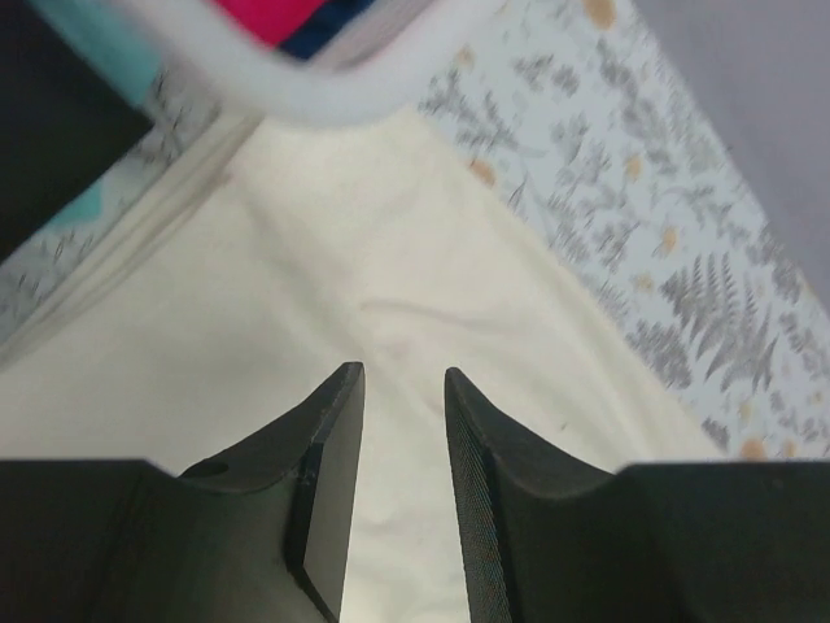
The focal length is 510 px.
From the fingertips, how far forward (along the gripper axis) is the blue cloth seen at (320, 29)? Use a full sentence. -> The blue cloth seen at (320, 29) lies ahead of the gripper tips, along the gripper axis, by 0.141 m.
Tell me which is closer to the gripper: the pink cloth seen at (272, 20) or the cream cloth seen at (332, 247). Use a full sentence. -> Of the pink cloth seen at (272, 20) and the cream cloth seen at (332, 247), the manipulator's fingertips sit nearer to the cream cloth.
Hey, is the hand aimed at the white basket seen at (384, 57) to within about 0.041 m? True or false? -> False.
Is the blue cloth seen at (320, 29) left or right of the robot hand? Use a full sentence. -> To grasp the blue cloth seen at (320, 29), the jaws have to slide left.
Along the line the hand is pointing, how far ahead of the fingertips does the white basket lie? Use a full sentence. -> The approach-axis offset between the TCP and the white basket is 0.051 m.
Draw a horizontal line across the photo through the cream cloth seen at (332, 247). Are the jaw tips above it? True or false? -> False.
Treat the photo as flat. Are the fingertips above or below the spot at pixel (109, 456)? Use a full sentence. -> The fingertips appear above the spot at pixel (109, 456) in the photo.
